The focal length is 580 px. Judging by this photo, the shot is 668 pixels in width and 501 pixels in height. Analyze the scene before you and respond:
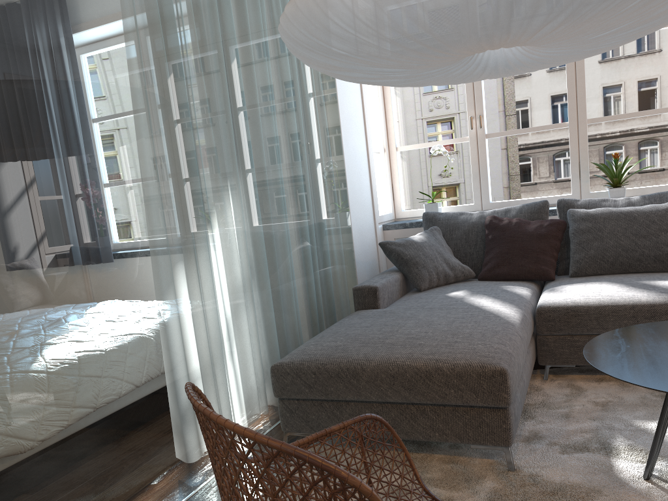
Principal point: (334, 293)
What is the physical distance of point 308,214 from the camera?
322 centimetres

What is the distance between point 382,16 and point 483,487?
1.54 metres

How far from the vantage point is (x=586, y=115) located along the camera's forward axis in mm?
3974

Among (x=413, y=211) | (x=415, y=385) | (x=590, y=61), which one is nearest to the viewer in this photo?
(x=415, y=385)

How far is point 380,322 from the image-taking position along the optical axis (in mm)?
2765

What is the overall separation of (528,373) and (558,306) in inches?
18.7

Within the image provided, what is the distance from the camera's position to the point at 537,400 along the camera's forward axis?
8.88 ft

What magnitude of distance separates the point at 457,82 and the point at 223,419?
6.06 feet

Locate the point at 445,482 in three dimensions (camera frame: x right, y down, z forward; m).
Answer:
(0.40, 0.68, 2.07)

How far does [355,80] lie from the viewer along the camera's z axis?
2191 mm

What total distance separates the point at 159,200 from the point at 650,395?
7.47 feet

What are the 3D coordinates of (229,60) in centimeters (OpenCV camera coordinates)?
(-46, -103, 255)

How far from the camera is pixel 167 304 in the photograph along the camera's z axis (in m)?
2.12

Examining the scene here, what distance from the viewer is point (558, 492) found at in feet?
6.27

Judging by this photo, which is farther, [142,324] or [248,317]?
[248,317]

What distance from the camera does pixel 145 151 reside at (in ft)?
6.71

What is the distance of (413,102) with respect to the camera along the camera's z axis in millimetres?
60881

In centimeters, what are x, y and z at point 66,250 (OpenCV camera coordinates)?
(-80, -13, 172)

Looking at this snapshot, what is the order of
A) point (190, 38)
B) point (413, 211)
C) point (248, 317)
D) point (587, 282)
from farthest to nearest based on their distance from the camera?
point (413, 211) → point (587, 282) → point (248, 317) → point (190, 38)

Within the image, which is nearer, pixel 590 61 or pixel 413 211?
pixel 413 211

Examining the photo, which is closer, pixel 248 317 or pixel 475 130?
pixel 248 317

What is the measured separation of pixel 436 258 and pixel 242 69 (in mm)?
1629

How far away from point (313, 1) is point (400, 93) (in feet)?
209
